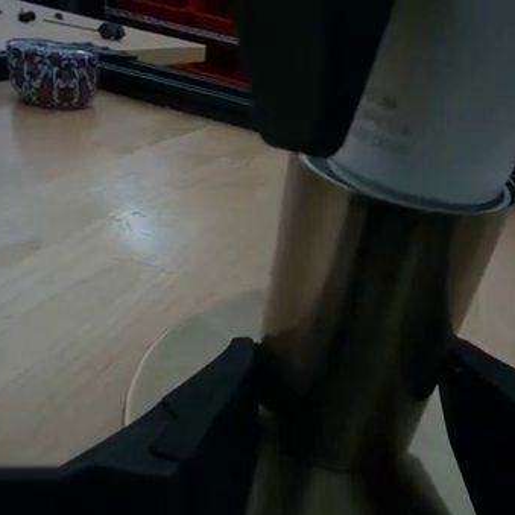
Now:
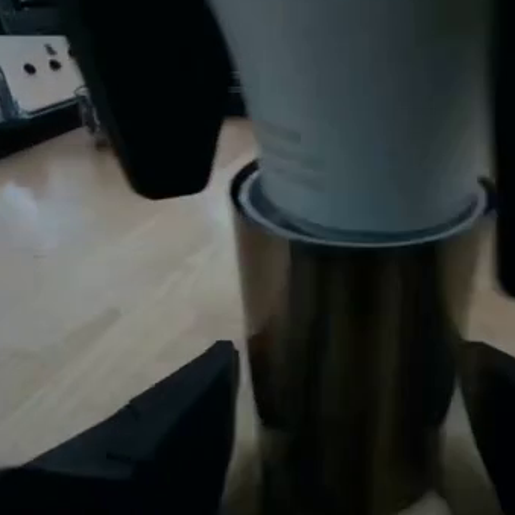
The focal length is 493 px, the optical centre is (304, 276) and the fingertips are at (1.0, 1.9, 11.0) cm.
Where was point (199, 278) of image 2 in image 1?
[123, 229]
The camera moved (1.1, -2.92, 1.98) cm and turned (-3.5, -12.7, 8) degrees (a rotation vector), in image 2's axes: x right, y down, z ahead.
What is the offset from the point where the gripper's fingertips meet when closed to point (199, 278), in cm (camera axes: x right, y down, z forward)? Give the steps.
Match in image 1: (123, 229)
Lens distortion: small
Corrected for the turn = (123, 229) rotated by (3.5, 12.7, -8) degrees = (232, 219)
Disparity in y = 219 - 278 = -59 px
Pixels from centre = 219 - 276 = -57 px
Depth = (focal length × move down - pixels from centre × move ahead) / disparity = (493 × (-2.92) - (-57) × 1.98) / (-59) = (-1439.56 - (-112.86)) / (-59) = -1326.7 / (-59) = 22.5 cm
Right of the camera = (x - centre x) × depth / focal length = (199 - 304) × 22.5 / 493 = -4.8 cm
Down from the camera = (y - centre y) × depth / focal length = (278 - 276) × 22.5 / 493 = 0.1 cm
Offset = (right, down, depth) - fingertips = (-4.8, 0.1, 22.5) - (1.0, 1.9, 11.0) = (-5.8, -1.8, 11.5) cm
Between the fingers? no
